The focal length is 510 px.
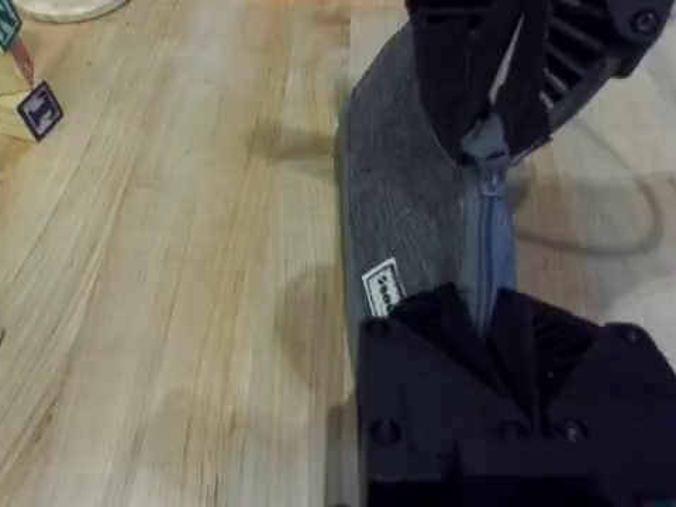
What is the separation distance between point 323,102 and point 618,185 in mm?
205

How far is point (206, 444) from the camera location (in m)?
0.236

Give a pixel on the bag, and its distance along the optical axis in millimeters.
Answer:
(414, 227), 214 millimeters

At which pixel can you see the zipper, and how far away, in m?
[490, 233], 0.192 m

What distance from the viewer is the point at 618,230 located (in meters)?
0.306

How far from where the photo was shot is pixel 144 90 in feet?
1.211

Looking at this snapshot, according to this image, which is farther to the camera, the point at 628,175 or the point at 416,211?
the point at 628,175

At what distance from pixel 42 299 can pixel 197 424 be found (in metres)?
0.113

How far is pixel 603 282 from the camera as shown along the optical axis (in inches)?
11.26

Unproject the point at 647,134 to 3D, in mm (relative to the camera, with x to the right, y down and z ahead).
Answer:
(214, -82, 352)

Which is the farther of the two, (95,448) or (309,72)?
(309,72)

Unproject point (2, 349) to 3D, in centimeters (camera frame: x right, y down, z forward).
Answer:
(-16.8, 4.8, 26.0)

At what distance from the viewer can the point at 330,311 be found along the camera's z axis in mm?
274

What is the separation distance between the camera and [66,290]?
0.279m

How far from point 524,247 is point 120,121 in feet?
0.905

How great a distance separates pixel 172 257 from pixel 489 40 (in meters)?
0.201

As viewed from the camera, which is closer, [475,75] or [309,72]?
[475,75]

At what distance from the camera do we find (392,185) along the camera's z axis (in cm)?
22.6

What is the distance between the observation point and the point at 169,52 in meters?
0.393
